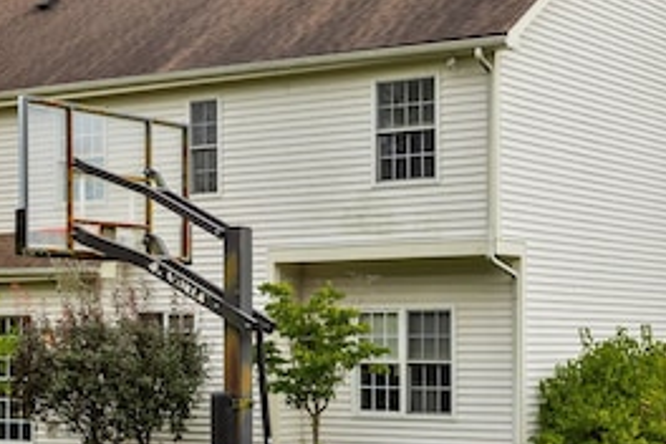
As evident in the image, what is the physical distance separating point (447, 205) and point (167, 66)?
483cm

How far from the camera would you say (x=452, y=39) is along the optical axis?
20.4 m

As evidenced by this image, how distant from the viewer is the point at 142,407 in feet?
69.8

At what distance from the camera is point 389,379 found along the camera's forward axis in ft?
70.7

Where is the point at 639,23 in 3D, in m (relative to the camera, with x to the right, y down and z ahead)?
(4.32, -2.79, 24.10)

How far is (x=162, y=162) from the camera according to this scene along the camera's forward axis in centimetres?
1406

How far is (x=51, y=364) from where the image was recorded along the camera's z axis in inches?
840

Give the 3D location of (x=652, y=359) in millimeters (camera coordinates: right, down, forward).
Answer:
(4010, 1729, 21536)

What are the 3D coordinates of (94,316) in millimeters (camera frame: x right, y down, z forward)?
(-3038, 1206, 21551)

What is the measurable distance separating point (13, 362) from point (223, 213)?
339cm

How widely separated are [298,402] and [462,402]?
203cm

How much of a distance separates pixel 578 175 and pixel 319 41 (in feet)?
12.6

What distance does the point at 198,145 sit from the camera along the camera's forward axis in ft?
75.3

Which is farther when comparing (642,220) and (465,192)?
(642,220)

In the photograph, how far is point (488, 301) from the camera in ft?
68.5

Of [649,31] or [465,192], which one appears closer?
[465,192]

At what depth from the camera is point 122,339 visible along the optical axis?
69.3 ft

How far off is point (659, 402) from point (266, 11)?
7691mm

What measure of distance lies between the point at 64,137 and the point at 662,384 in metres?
10.7

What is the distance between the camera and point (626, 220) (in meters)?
23.8
